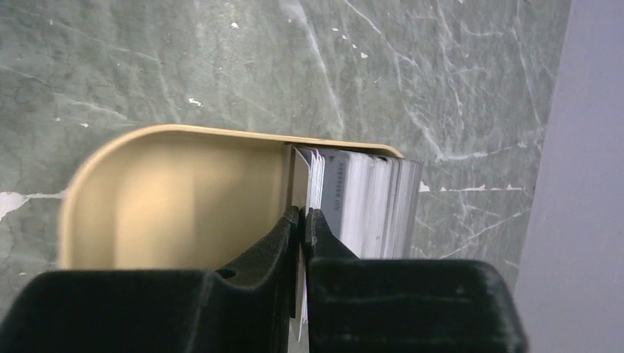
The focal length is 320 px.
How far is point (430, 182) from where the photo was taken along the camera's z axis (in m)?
0.308

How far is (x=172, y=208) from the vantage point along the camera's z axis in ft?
0.555

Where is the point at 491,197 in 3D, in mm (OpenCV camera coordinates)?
(214, 28, 392)

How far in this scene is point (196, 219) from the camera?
0.178m

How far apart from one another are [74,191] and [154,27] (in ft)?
0.274

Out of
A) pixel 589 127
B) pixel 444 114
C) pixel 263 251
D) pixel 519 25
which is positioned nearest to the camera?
pixel 263 251

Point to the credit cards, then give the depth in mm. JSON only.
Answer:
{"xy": [369, 202], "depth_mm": 208}

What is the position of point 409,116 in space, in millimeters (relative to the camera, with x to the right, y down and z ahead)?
(78, -50, 273)

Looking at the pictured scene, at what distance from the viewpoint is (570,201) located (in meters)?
0.443

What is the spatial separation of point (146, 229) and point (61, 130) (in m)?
0.059

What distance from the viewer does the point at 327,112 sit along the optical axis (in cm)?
22.0

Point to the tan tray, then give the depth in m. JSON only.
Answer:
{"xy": [176, 184], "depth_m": 0.169}

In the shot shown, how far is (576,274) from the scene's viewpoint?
0.435 metres

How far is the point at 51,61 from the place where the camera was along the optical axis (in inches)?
5.12

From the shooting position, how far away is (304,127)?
210 millimetres

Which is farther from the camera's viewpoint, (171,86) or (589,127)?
(589,127)

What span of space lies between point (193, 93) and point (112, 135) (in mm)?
43

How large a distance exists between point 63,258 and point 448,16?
32.4cm

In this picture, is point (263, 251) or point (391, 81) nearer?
point (263, 251)
